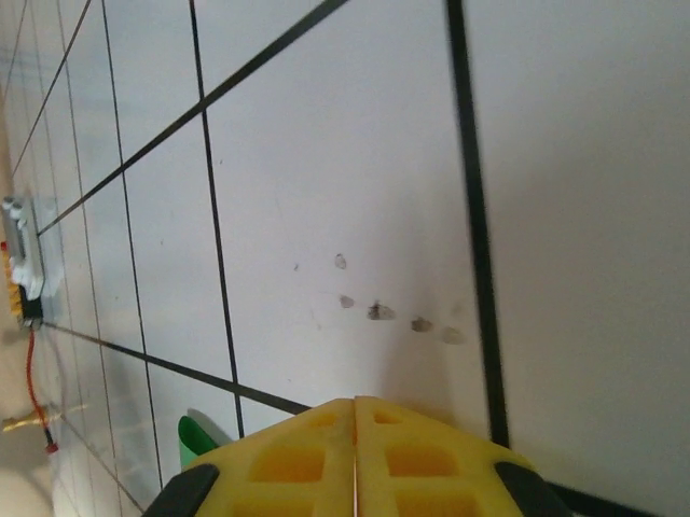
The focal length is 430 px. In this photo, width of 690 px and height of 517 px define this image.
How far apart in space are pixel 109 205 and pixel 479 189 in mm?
238

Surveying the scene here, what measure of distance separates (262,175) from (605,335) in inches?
3.75

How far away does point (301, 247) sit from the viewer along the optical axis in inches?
4.48

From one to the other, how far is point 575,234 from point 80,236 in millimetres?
341

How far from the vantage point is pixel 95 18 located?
0.763 feet

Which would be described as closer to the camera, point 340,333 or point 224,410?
point 340,333

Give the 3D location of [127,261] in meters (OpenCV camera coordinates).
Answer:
(-0.118, -0.001, 0.231)

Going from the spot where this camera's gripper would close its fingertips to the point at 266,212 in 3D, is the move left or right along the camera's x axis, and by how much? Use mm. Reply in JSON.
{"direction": "left", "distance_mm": 25}

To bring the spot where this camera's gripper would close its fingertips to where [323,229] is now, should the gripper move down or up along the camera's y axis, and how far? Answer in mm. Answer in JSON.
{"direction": "up", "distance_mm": 43}

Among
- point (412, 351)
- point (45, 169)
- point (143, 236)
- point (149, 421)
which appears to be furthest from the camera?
point (45, 169)

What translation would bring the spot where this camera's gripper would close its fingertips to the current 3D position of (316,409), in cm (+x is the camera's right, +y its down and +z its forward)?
(-0.8, -0.6, -1.0)

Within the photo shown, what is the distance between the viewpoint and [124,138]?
216mm

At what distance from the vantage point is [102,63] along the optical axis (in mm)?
231

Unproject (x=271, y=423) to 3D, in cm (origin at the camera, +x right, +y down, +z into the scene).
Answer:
(-2.3, 5.1, 13.5)

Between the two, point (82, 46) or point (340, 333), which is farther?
point (82, 46)

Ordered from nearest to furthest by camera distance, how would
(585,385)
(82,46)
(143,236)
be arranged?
(585,385)
(143,236)
(82,46)

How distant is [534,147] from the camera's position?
6.7 centimetres

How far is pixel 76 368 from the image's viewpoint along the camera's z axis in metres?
0.375

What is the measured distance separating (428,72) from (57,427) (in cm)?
60.2

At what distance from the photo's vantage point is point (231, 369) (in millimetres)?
152

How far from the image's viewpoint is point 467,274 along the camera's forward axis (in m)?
0.078

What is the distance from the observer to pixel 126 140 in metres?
0.213

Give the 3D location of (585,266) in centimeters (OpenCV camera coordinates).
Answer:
(3.6, 0.1, 6.3)

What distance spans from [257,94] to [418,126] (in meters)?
0.060

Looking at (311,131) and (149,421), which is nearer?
(311,131)

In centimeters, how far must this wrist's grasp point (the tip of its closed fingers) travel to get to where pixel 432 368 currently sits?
2.2

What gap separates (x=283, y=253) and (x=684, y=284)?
9.0 centimetres
